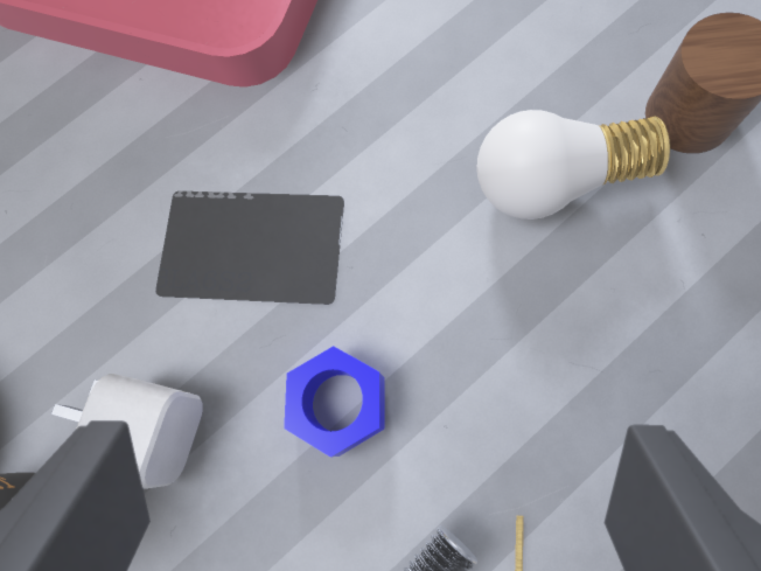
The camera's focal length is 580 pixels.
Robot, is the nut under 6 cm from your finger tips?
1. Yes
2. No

2

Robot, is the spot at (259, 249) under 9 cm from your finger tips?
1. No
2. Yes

1

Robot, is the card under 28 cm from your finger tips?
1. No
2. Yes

2

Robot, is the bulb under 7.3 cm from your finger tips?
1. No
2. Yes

1

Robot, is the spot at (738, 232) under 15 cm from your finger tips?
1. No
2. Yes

1

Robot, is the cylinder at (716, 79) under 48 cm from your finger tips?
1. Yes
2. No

1

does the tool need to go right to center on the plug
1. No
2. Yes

1

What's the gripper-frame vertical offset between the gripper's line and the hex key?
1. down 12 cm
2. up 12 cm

1

